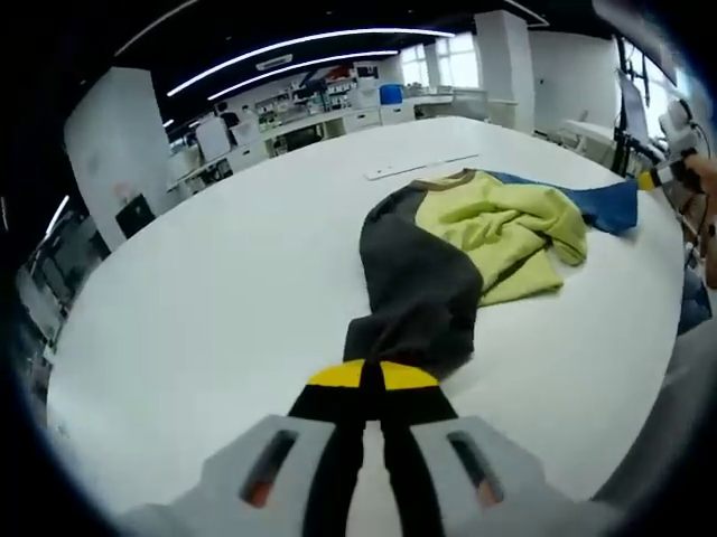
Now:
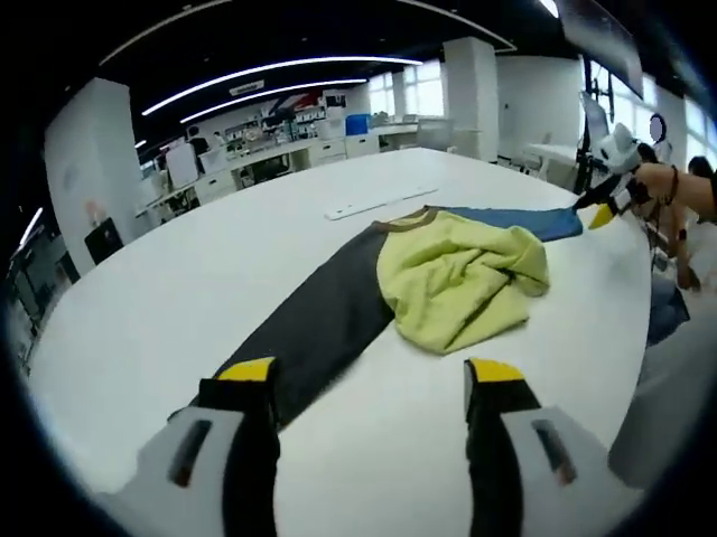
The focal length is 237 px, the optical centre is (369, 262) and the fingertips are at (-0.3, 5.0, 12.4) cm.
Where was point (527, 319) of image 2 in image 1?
[560, 286]
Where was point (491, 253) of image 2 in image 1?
[528, 215]
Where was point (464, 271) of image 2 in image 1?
[500, 229]
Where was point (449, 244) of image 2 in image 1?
[487, 204]
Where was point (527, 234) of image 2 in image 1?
[564, 198]
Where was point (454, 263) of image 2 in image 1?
[491, 221]
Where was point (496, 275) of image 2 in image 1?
[532, 237]
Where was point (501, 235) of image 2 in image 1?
[538, 198]
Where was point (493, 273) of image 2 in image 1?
[529, 234]
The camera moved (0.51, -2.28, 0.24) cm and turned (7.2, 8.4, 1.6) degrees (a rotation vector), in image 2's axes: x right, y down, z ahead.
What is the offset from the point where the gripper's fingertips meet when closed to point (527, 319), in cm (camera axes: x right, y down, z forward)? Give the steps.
Same point in image 1: (560, 286)
Lens distortion: too large to triangulate
Depth: about 22.1 cm
Right of the camera: about 18.1 cm
Down from the camera: about 6.6 cm
From the fingertips = (right, down, depth) - fingertips = (18.1, 6.6, 22.1) - (-0.3, 5.0, 12.4) = (18.4, 1.6, 9.7) cm
Between the fingers? no
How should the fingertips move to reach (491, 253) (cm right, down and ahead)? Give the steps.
Same point in image 1: (528, 215)
Lens distortion: too large to triangulate
Depth: about 29.0 cm
Right of the camera: about 16.5 cm
Down from the camera: about -1.2 cm
From the fingertips = (right, down, depth) - fingertips = (16.5, -1.2, 29.0) - (-0.3, 5.0, 12.4) = (16.8, -6.2, 16.6) cm
Between the fingers? no
